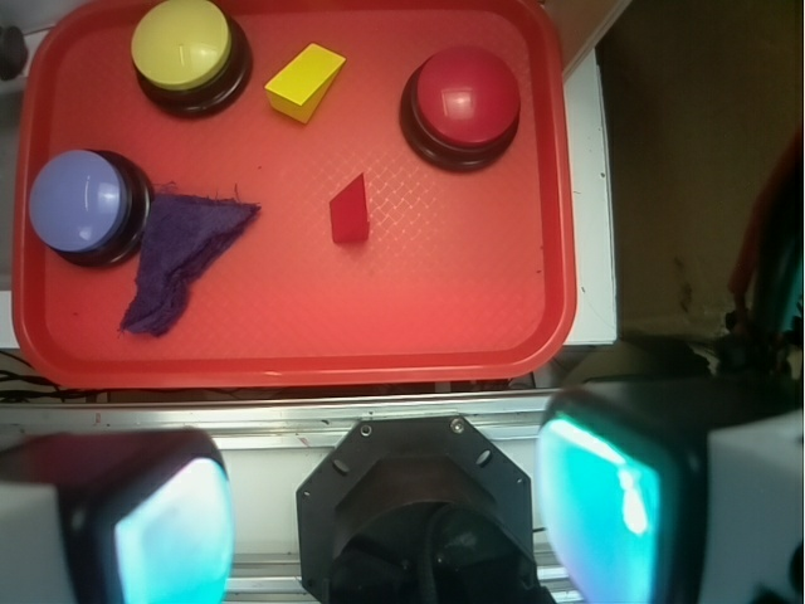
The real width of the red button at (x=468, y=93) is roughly 2.6 inches.
